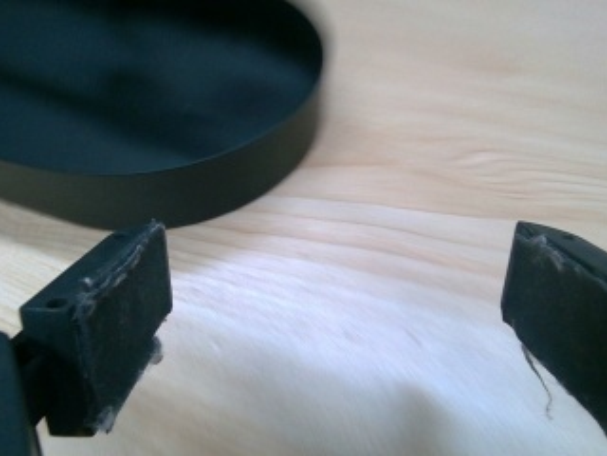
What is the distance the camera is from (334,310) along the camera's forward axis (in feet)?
0.440

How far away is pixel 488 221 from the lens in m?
0.158

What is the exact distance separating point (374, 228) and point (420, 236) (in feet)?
0.055

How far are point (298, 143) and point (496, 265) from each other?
0.085 m

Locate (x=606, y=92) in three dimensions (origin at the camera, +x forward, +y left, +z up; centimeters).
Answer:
(21.2, -15.6, 7.0)

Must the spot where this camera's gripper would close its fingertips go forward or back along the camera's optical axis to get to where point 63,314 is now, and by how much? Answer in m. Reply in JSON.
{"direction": "back", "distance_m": 0.052}

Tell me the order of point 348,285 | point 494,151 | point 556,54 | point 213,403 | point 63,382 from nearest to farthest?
point 63,382
point 213,403
point 348,285
point 494,151
point 556,54

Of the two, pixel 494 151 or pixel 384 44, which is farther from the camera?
pixel 384 44

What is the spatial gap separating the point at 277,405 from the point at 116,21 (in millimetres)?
228

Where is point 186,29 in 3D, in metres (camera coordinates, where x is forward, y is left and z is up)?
(0.230, 0.066, 0.112)

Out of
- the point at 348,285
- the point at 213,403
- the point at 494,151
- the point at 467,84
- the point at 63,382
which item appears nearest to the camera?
the point at 63,382

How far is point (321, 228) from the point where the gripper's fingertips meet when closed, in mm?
42

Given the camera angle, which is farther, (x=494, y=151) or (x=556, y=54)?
(x=556, y=54)

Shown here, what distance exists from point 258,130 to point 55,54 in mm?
124

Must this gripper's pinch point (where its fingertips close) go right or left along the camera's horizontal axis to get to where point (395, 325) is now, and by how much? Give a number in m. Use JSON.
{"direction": "right", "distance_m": 0.021}

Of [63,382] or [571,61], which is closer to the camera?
[63,382]

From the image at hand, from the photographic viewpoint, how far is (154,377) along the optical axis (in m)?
0.120

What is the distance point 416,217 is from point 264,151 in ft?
0.206

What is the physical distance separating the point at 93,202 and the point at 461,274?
0.128m

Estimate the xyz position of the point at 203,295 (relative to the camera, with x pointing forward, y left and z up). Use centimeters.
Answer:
(13.6, 3.3, -2.2)

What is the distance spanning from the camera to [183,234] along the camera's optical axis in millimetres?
151

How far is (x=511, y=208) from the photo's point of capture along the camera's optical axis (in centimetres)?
16.3

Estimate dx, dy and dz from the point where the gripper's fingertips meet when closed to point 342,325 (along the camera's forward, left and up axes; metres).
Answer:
(0.019, -0.004, -0.025)

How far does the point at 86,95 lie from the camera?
0.193 metres

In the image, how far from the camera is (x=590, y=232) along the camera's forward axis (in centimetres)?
15.6

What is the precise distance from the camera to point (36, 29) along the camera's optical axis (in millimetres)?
228

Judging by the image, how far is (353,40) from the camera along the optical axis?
9.23 inches
